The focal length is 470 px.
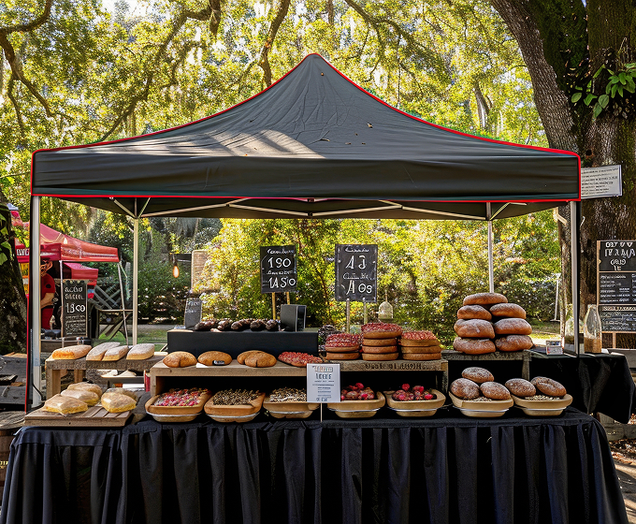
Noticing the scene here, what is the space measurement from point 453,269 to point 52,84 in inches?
348

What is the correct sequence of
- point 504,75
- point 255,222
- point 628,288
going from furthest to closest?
point 504,75
point 255,222
point 628,288

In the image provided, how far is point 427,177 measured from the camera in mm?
2805

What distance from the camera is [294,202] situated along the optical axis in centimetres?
481

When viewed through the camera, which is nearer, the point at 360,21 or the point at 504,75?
the point at 360,21

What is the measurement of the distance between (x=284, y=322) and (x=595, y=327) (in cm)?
262

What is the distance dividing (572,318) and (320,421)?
2270 millimetres

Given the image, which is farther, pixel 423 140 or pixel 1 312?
pixel 1 312

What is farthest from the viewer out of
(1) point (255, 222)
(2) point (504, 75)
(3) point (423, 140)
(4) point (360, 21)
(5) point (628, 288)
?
(2) point (504, 75)

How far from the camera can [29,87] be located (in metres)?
8.53

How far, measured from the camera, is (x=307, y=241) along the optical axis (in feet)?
26.9

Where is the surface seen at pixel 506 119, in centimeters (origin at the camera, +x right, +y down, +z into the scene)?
(526, -398, 1302)

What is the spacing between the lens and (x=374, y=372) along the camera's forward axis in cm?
338

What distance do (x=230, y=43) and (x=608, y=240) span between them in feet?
34.8

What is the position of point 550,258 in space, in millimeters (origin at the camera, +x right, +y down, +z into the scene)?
(5473, -77, 10992)

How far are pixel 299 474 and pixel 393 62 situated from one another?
9.70 metres

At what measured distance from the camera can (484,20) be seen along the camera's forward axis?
9.66 m

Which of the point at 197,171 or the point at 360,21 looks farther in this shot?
the point at 360,21

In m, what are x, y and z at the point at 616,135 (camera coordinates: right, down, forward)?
(3.09, -1.31, 4.83)

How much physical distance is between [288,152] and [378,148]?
2.00 ft

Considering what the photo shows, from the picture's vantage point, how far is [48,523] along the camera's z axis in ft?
7.95

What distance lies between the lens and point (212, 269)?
8.62 meters

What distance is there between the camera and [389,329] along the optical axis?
9.89 feet
